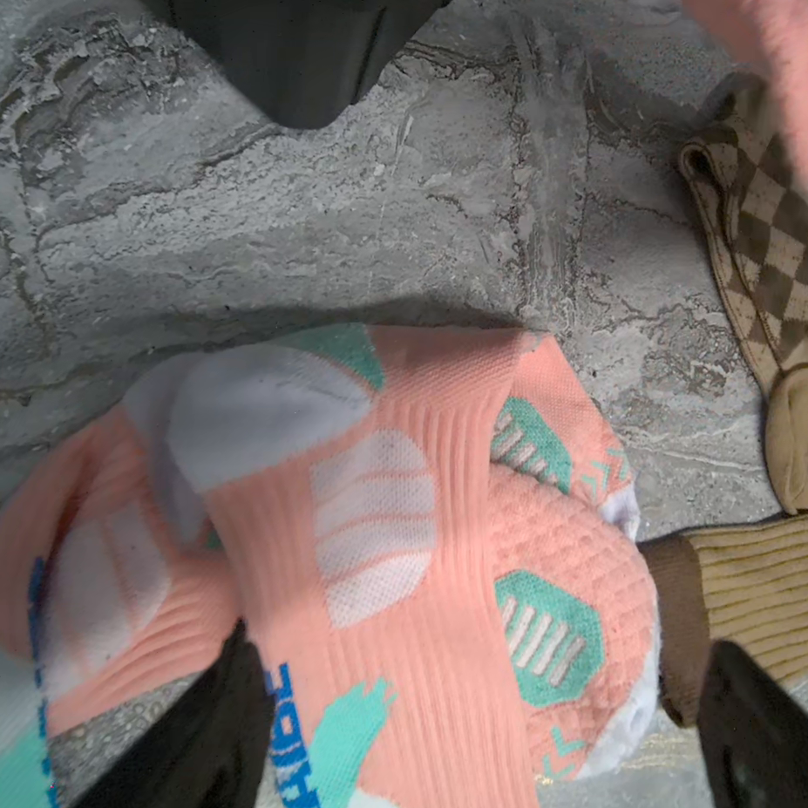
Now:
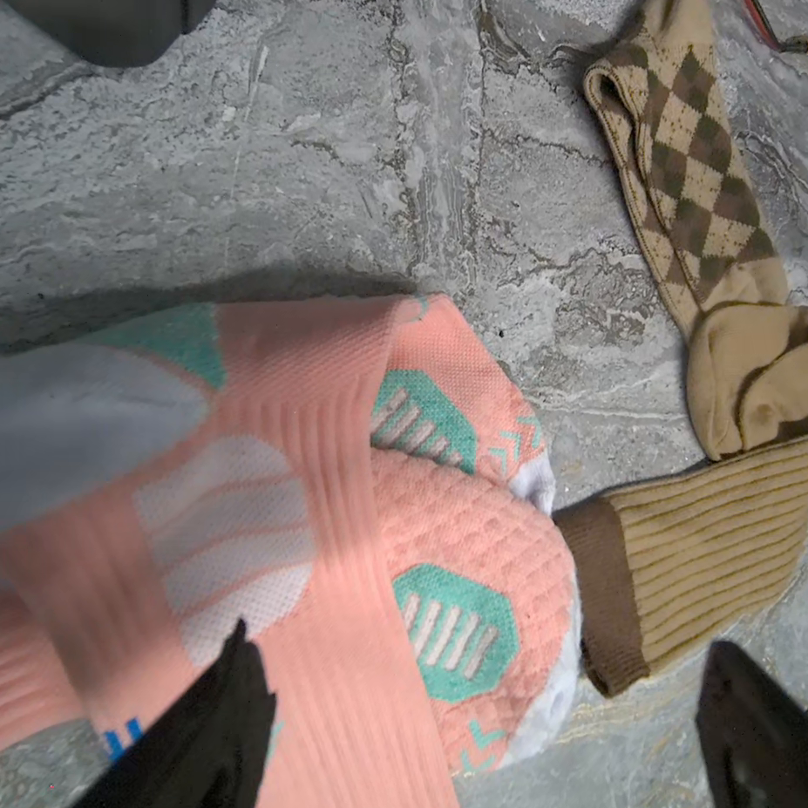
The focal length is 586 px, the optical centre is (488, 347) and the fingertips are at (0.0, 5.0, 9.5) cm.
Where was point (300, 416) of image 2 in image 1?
[439, 420]
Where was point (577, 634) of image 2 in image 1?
[657, 657]
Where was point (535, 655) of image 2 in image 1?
[619, 668]
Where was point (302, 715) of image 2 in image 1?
[414, 689]
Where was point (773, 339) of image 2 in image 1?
out of view
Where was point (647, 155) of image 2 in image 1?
[733, 223]
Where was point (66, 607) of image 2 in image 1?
[254, 557]
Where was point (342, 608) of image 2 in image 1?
[451, 598]
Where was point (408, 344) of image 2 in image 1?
[519, 373]
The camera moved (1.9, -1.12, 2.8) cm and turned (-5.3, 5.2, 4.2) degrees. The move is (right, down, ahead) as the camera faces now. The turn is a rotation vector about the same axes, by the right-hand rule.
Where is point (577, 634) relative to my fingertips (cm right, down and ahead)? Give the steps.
Match in image 1: (657, 657)
Lens distortion: small
Corrected for the turn = (657, 657) rotated by (5.3, -5.2, -4.2) degrees = (614, 574)
Disparity in y = 574 - 634 = -60 px
Pixels from centre = 574 - 347 = 227 px
Depth = (focal length × move down - pixels from centre × move ahead) / disparity = (586 × (-1.12) - 227 × 2.8) / (-60) = (-656.32 - 635.6) / (-60) = -1291.92 / (-60) = 21.5 cm
Right of the camera ≈ 3.3 cm
Down from the camera ≈ 9.9 cm
From the fingertips = (right, down, depth) - fingertips = (3.3, 9.9, 21.5) - (0.0, 5.0, 9.5) = (3.3, 4.9, 12.0) cm
Between the fingers? no
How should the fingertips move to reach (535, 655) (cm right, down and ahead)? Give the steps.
Match in image 1: (619, 668)
Lens distortion: small
Corrected for the turn = (619, 668) rotated by (5.3, -5.2, -4.2) degrees = (579, 588)
Disparity in y = 588 - 655 = -67 px
Pixels from centre = 588 - 347 = 241 px
Depth = (focal length × move down - pixels from centre × move ahead) / disparity = (586 × (-1.12) - 241 × 2.8) / (-67) = (-656.32 - 674.8) / (-67) = -1331.12 / (-67) = 19.9 cm
Right of the camera ≈ 1.6 cm
Down from the camera ≈ 9.8 cm
From the fingertips = (right, down, depth) - fingertips = (1.6, 9.8, 19.9) - (0.0, 5.0, 9.5) = (1.6, 4.8, 10.4) cm
Between the fingers? no
